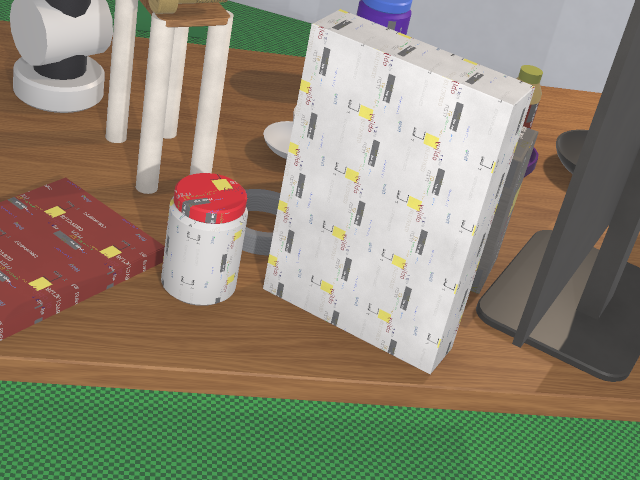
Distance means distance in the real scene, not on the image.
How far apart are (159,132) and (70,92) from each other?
0.649 feet

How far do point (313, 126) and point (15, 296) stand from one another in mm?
318

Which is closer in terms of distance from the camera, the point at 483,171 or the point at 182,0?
the point at 483,171

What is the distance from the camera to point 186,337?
1035 mm

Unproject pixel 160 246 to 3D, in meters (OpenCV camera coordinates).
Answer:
(-0.163, 0.007, 1.114)

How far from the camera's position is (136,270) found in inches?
43.14

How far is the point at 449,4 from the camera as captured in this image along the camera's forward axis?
3584 millimetres

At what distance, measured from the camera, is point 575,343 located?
3.668 ft

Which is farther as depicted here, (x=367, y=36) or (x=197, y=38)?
(x=197, y=38)

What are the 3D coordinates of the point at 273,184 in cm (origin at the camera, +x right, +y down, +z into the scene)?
(-5.5, -6.6, 128.7)

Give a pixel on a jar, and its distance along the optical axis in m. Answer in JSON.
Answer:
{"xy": [204, 239], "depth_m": 1.025}

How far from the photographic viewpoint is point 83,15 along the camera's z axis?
1298mm

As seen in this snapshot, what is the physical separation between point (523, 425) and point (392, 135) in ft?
4.655

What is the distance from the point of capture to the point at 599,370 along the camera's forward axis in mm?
1089

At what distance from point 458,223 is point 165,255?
0.964 feet

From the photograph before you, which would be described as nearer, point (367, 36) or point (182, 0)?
point (367, 36)

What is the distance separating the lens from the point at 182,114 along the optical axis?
1386mm

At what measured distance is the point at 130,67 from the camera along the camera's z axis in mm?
1252
